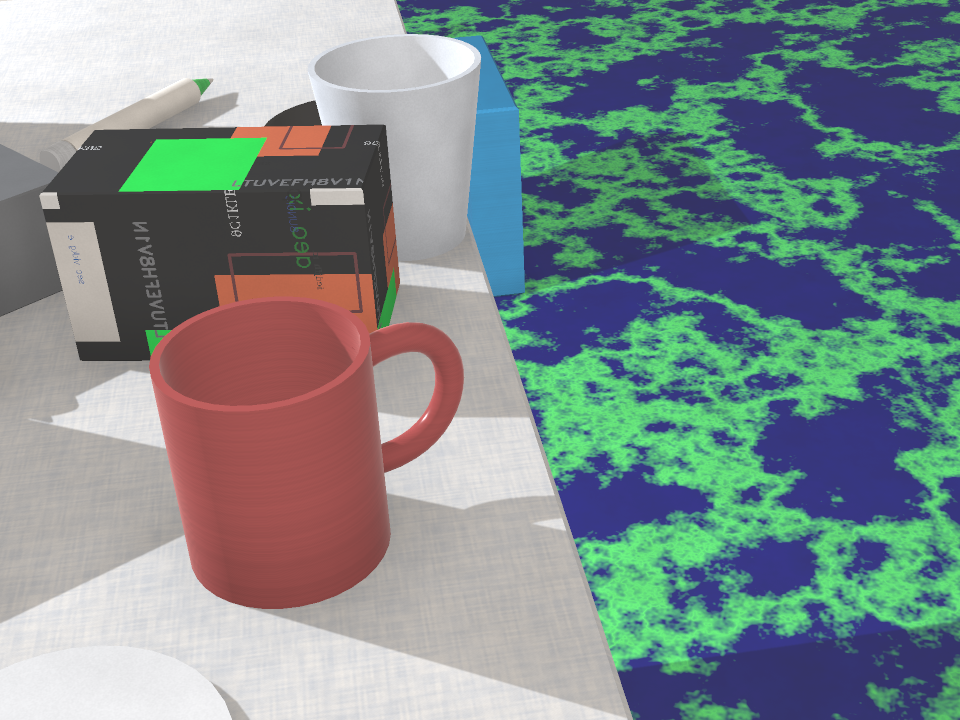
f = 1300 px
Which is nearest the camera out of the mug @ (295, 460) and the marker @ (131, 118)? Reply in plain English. In the comparison between the mug @ (295, 460) and the marker @ (131, 118), the closer to the camera is the mug.
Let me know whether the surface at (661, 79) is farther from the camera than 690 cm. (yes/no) No.
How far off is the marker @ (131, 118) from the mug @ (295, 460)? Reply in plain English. The segment joining the mug @ (295, 460) and the marker @ (131, 118) has a length of 42.8 cm.
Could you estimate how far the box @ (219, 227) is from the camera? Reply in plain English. Looking through the camera, the box @ (219, 227) is about 50.8 cm away.
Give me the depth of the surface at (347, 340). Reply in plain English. The surface at (347, 340) lies at roughly 42.0 cm from the camera.
